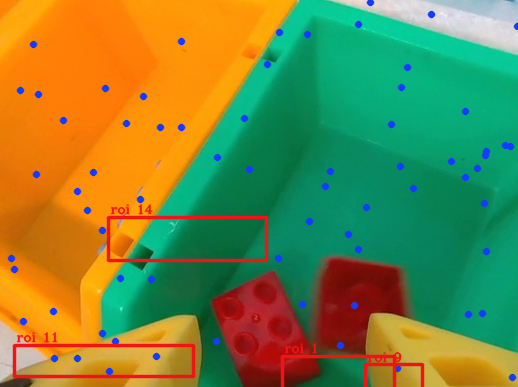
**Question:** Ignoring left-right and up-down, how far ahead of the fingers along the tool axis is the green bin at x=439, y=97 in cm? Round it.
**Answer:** 9

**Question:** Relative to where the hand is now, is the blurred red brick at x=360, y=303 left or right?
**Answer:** right

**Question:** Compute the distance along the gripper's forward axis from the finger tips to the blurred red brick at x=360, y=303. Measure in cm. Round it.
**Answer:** 6

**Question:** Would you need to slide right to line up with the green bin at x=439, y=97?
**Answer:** Yes

